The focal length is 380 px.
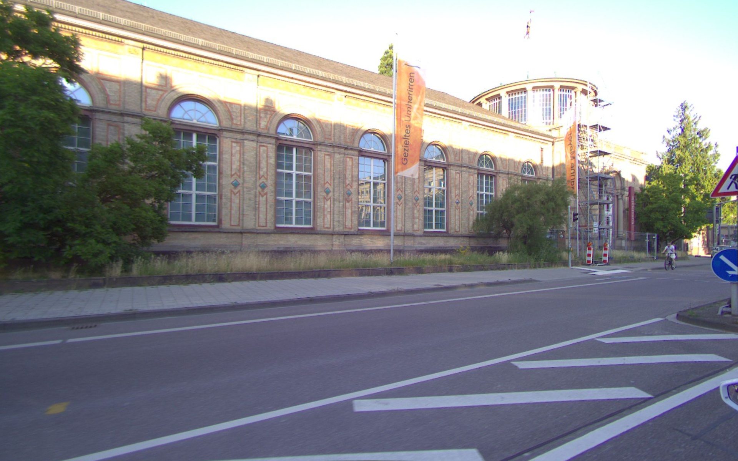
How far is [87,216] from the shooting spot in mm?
10756

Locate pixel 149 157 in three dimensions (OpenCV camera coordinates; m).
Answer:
(-7.17, -2.35, 12.20)

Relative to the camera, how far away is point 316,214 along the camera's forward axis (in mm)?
20678

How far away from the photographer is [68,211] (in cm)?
1048

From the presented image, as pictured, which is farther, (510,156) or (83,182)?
(510,156)

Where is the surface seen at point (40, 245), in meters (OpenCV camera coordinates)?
(-9.25, 0.33, 10.57)

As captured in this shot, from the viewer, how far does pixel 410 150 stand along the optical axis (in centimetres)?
1687

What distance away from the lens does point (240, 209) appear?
18476mm

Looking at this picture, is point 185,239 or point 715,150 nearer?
point 185,239

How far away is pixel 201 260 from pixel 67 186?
165 inches

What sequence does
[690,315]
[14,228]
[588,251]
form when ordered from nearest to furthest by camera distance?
[690,315], [14,228], [588,251]

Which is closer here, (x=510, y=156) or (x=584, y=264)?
(x=584, y=264)

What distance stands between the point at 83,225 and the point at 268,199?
9210 millimetres

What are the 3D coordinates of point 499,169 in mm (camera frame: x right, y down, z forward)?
(9637, -4641, 28576)

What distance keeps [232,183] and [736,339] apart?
59.3 ft

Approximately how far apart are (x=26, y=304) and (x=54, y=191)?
4.05m

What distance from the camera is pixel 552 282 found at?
14.2 m

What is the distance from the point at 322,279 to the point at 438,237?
1380 cm

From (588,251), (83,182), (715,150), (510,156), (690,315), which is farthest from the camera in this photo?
(715,150)

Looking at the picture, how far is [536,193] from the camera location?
22251 mm

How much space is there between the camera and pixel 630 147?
38877mm

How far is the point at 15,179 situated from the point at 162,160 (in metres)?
4.08

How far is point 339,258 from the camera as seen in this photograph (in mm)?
15422
